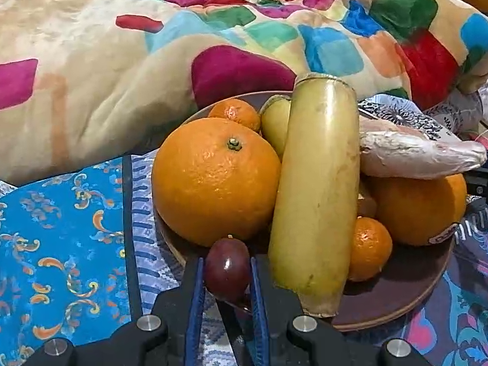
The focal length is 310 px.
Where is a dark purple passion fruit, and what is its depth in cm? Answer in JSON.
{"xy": [227, 269], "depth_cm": 11.3}
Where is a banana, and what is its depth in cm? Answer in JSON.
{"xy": [317, 195], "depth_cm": 11.6}
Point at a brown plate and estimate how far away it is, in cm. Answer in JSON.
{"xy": [394, 294], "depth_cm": 13.4}
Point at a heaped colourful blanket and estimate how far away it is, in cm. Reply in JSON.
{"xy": [128, 54], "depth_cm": 38.2}
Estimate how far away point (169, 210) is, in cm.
13.5
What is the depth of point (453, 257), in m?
0.17
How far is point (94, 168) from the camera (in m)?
0.21
